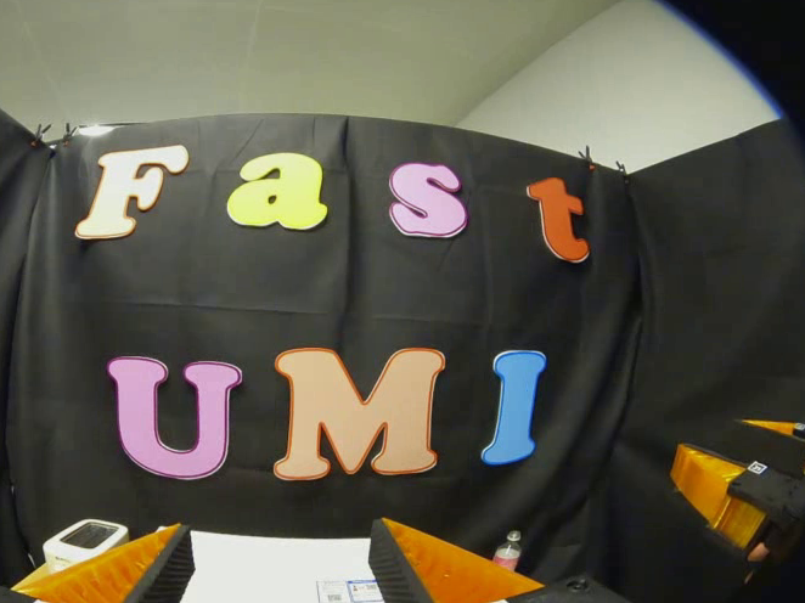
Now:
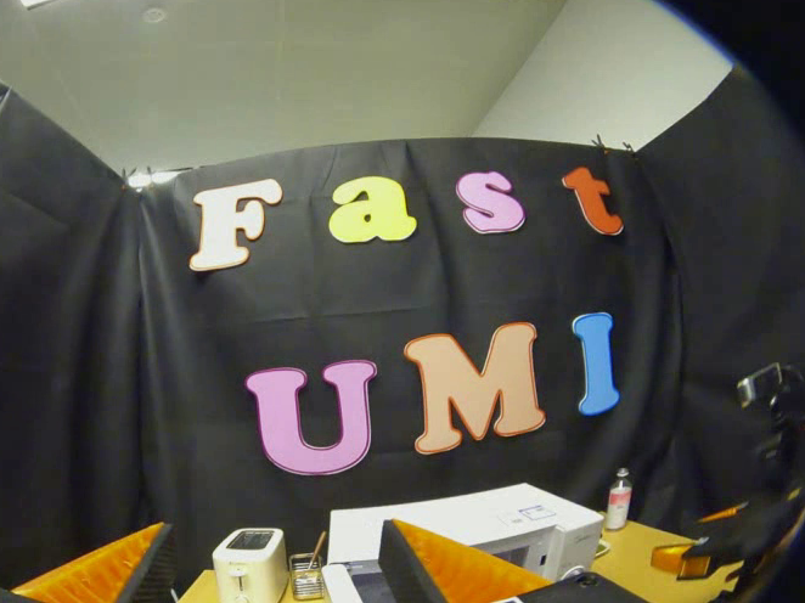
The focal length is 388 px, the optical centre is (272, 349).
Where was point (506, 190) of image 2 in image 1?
[452, 189]
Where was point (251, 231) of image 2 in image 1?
[143, 201]
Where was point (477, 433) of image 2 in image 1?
[349, 466]
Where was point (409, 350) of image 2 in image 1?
[280, 362]
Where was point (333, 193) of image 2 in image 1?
[242, 168]
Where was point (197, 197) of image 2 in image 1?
[102, 159]
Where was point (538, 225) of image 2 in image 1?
[479, 236]
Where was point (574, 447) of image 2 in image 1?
[469, 495]
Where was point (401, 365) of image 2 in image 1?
[271, 376]
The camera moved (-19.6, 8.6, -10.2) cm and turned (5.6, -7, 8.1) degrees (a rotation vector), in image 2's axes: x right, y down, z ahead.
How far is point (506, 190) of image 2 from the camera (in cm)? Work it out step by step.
Same point in image 1: (452, 189)
Lens distortion: too large to triangulate
Estimated depth ~ 89.0 cm
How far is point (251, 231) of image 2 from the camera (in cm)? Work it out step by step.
Same point in image 1: (143, 201)
Lens distortion: too large to triangulate
Estimated depth ~ 104.0 cm
